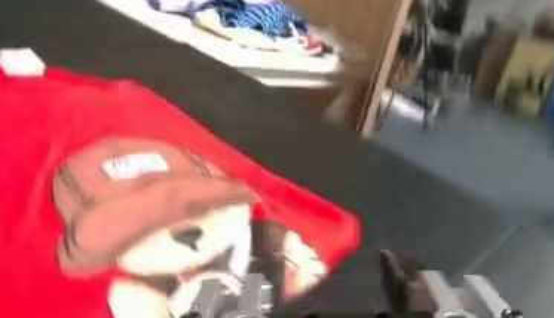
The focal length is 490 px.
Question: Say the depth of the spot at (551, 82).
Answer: 6266 mm.

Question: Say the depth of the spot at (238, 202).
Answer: 288 mm.

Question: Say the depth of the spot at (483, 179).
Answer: 3398 mm.

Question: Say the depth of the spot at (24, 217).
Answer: 241 mm.

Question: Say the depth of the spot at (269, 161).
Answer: 455 mm.

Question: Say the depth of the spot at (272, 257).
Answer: 270 mm.

